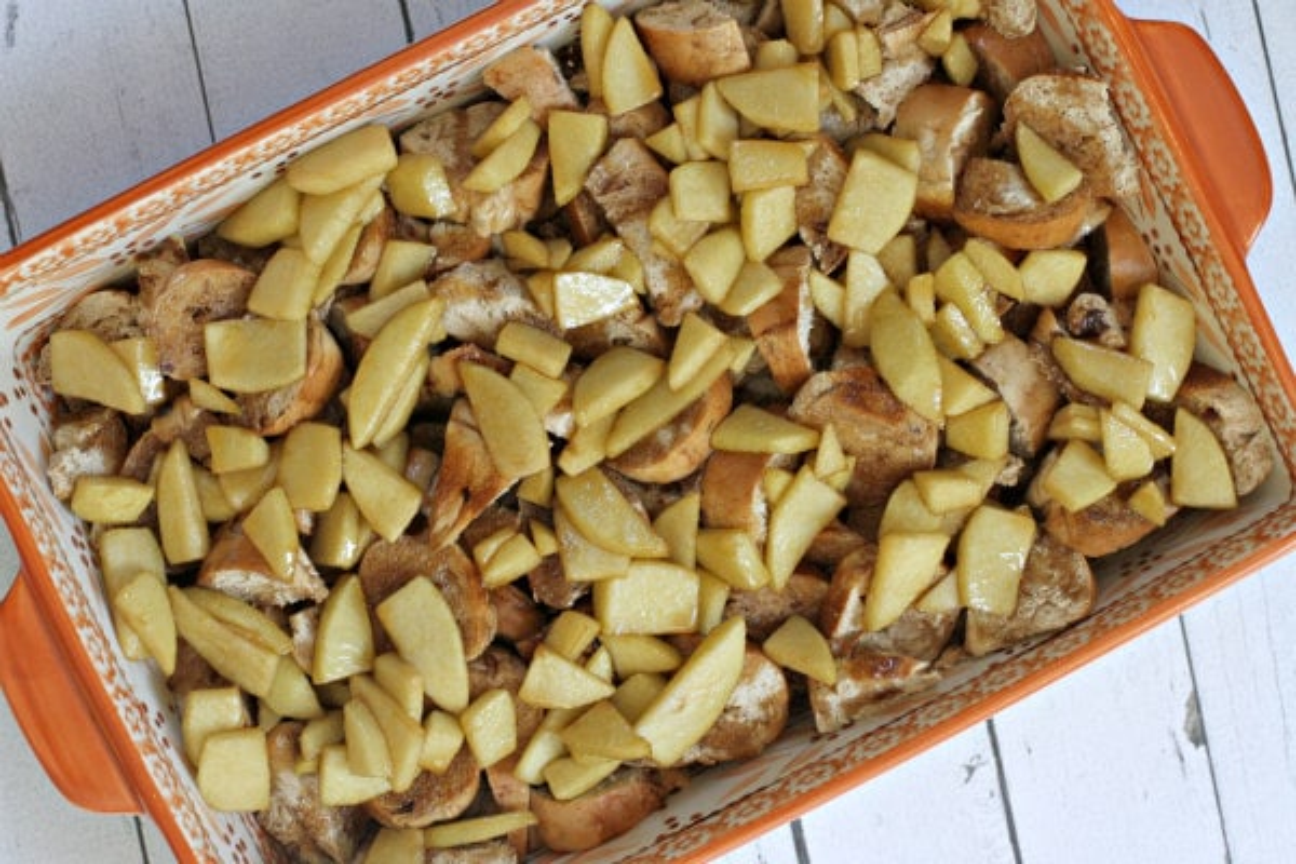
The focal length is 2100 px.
Q1. Is the yellow apple piece at pixel (694, 694) more than 0.8 centimetres wide, edge to edge?
A1. yes

Q2. Next: overall length of the dish handle at pixel (1212, 126). Roughly is fine.
A2. 7 centimetres

Q3. How long is the browned bread piece at pixel (629, 221) physically? Roughly is fine.
A3. 6 centimetres

